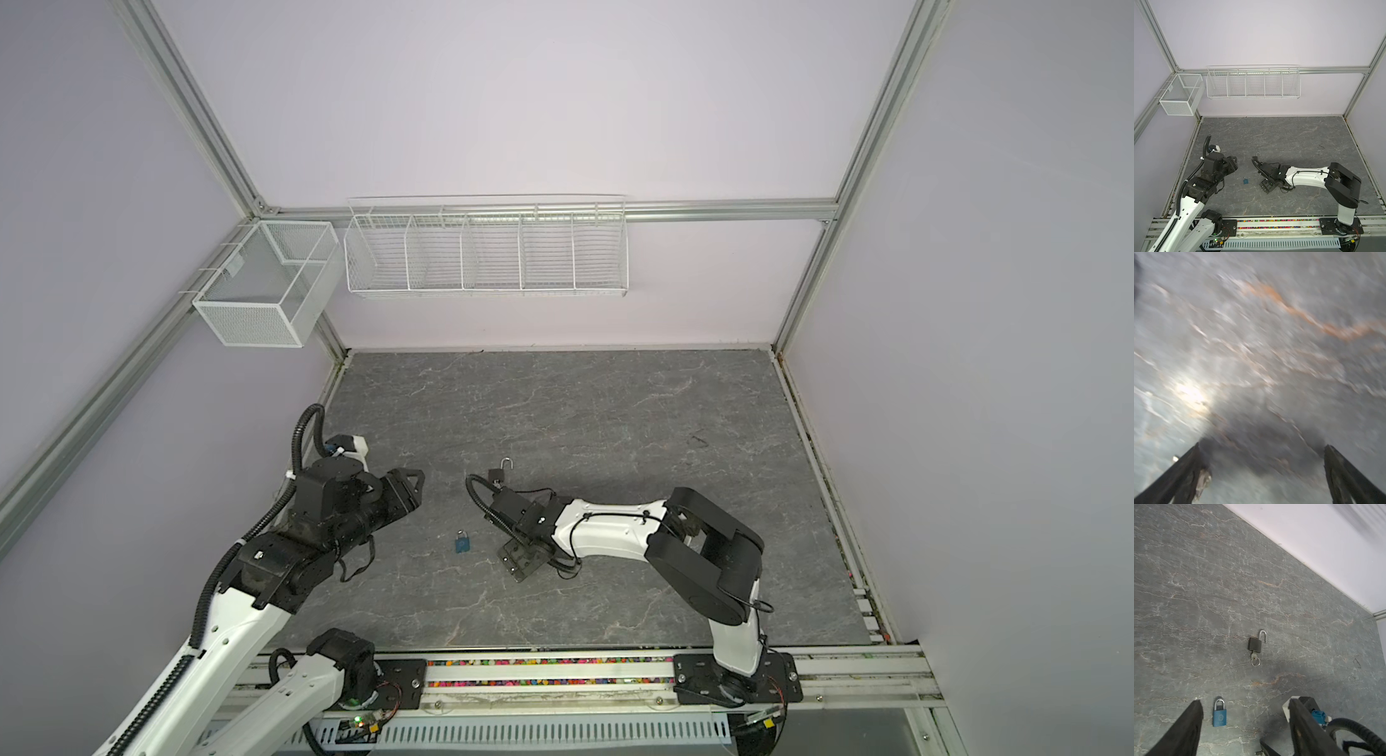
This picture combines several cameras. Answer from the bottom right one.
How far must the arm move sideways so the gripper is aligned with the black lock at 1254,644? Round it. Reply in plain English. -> 3 centimeters to the right to line up with the black lock at 1254,644.
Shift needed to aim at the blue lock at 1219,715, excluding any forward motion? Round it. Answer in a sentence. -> Translate 4 centimeters to the left and 16 centimeters down.
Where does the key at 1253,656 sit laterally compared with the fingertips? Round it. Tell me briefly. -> Close to 3 centimeters to the right.
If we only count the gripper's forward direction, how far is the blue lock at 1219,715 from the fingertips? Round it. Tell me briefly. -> The blue lock at 1219,715: 11 centimeters.
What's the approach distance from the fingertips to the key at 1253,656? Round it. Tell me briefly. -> Approx. 21 centimeters.
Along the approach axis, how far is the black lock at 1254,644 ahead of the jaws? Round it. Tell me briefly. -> Around 22 centimeters forward.
